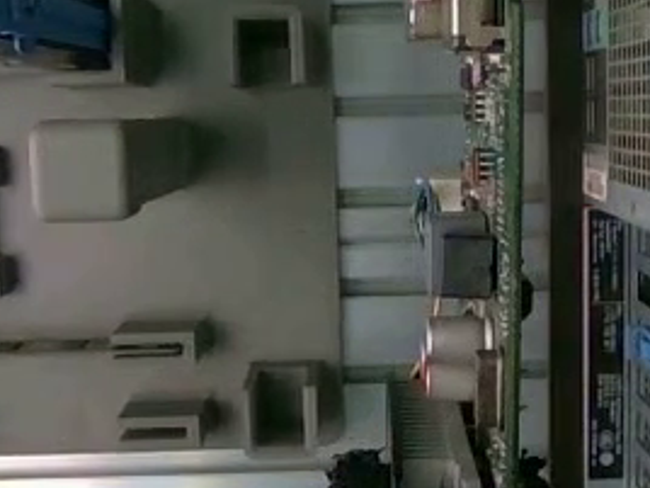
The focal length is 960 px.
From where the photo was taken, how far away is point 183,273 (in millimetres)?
423

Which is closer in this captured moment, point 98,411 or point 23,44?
point 23,44

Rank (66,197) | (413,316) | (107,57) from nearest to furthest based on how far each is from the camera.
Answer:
(66,197), (107,57), (413,316)

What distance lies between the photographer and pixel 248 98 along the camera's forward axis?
411 mm

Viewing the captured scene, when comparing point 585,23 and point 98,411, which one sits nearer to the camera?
point 585,23

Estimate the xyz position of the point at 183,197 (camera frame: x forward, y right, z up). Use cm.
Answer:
(41.8, -6.1, 2.0)

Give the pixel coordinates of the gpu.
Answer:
[491,231]

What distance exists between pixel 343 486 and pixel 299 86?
25.4 centimetres

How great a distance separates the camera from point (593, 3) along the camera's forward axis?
1.222 ft

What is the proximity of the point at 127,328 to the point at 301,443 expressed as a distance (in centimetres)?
8.8

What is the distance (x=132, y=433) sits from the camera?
41.4 centimetres

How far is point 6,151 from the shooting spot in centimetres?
41.7

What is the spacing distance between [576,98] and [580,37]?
0.082ft

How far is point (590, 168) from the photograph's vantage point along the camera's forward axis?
385 mm

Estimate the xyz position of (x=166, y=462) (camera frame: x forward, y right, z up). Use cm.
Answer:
(44.1, -7.1, -9.9)

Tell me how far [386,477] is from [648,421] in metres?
0.278

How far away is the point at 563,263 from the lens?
1.322ft

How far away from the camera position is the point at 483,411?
0.453ft
